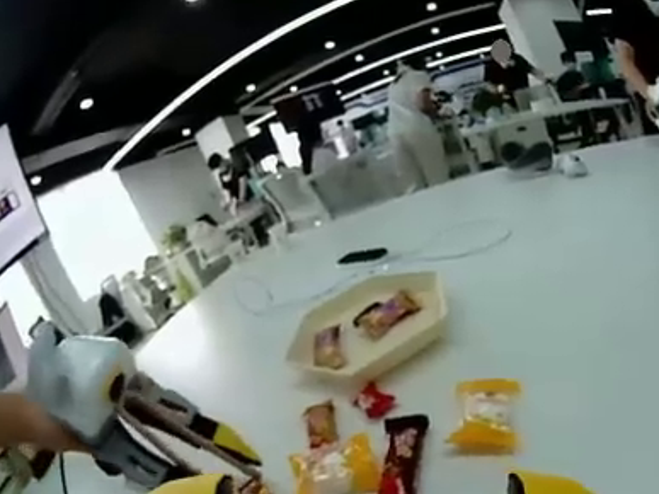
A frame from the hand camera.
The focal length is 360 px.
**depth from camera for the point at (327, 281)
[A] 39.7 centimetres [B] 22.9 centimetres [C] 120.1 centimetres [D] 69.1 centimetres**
D

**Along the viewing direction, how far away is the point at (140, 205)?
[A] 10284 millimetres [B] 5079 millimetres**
B

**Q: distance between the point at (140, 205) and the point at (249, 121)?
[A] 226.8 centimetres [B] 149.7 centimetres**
A

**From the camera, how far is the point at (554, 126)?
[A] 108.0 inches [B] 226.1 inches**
A

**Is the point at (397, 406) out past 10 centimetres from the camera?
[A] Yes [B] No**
A

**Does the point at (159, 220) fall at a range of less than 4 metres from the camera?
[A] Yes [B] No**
B

